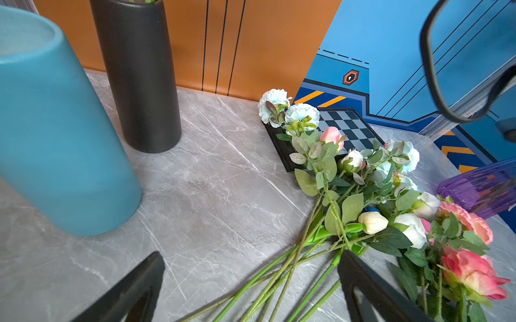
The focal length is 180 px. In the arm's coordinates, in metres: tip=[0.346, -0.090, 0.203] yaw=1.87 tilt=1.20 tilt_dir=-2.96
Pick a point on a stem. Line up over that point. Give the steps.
Stem: at (326, 295)
Spot straight below the gripper: (210, 298)
Error right in the image ≈ 0.164 m
Error up in the image ≈ 0.005 m
Image right, in the arm's axes = (cos(yaw), sin(yaw)) = (cos(1.87), sin(1.87)) = (-0.295, 0.956)
Image up, in the arm's axes = (-sin(yaw), cos(yaw)) = (-0.956, -0.295)
Move = error right * image right + error up * image up = 0.164 * (-0.295, 0.956) + 0.005 * (-0.956, -0.295) = (-0.053, 0.155) m
Target = tip + move = (0.346, -0.090) + (-0.053, 0.155) = (0.293, 0.065) m
Distance to move = sqrt((-0.053)^2 + 0.155^2) = 0.164 m
Lined up before moving (within 0.02 m)? 0.164 >= 0.02, so no
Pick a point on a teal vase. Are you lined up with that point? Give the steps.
Teal vase: at (65, 163)
Spot straight below the gripper: (210, 298)
Error right in the image ≈ -0.144 m
Error up in the image ≈ 0.070 m
Image right, in the arm's axes = (cos(yaw), sin(yaw)) = (cos(1.87), sin(1.87)) = (-0.295, 0.956)
Image up, in the arm's axes = (-sin(yaw), cos(yaw)) = (-0.956, -0.295)
Move = error right * image right + error up * image up = -0.144 * (-0.295, 0.956) + 0.070 * (-0.956, -0.295) = (-0.024, -0.158) m
Target = tip + move = (0.346, -0.090) + (-0.024, -0.158) = (0.322, -0.248) m
Distance to move = sqrt((-0.024)^2 + (-0.158)^2) = 0.160 m
Lined up (within 0.02 m)? 0.160 >= 0.02, so no
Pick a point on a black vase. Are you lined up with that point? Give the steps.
Black vase: at (131, 25)
Spot straight below the gripper: (210, 298)
Error right in the image ≈ -0.136 m
Error up in the image ≈ 0.202 m
Image right, in the arm's axes = (cos(yaw), sin(yaw)) = (cos(1.87), sin(1.87)) = (-0.295, 0.956)
Image up, in the arm's axes = (-sin(yaw), cos(yaw)) = (-0.956, -0.295)
Move = error right * image right + error up * image up = -0.136 * (-0.295, 0.956) + 0.202 * (-0.956, -0.295) = (-0.153, -0.190) m
Target = tip + move = (0.346, -0.090) + (-0.153, -0.190) = (0.193, -0.280) m
Distance to move = sqrt((-0.153)^2 + (-0.190)^2) = 0.244 m
Lined up (within 0.02 m)? 0.244 >= 0.02, so no
